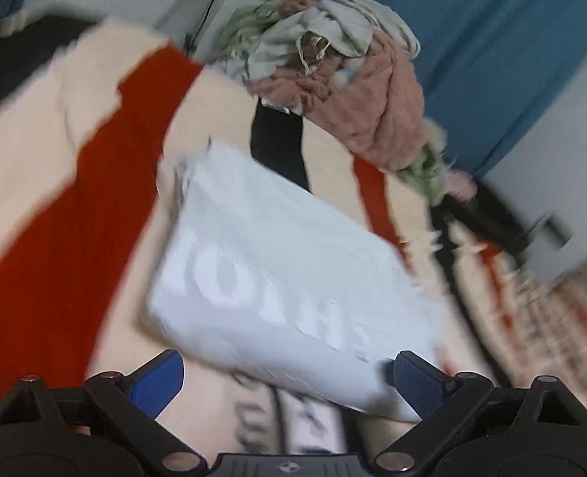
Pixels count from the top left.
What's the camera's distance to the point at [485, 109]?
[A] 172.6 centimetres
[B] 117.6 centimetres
[A]
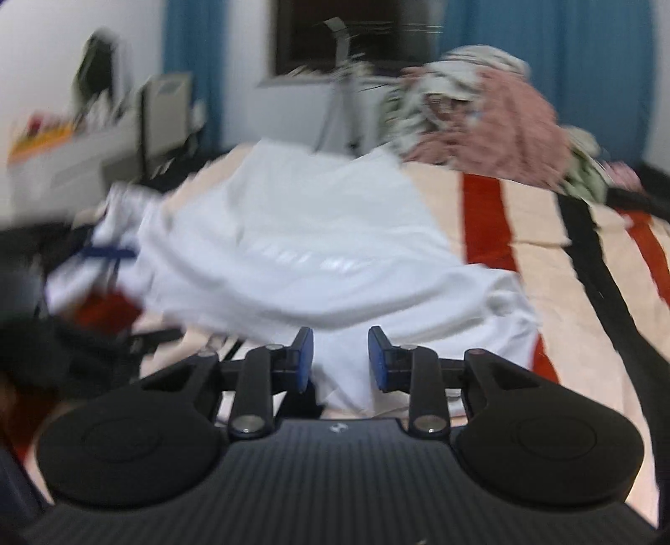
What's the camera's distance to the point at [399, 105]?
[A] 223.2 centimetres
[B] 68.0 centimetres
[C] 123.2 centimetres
[C]
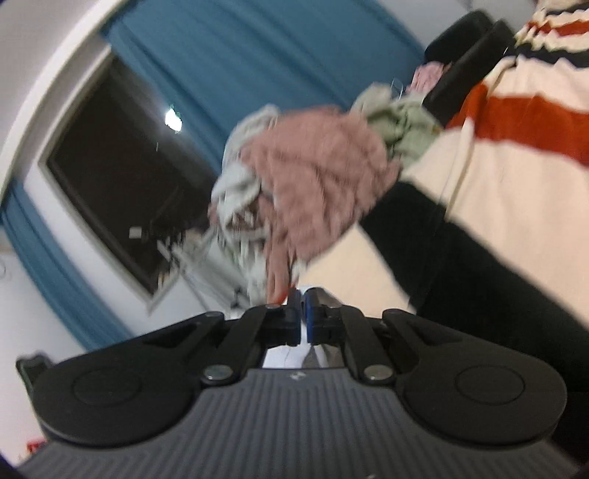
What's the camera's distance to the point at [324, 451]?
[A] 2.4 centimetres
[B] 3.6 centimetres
[B]
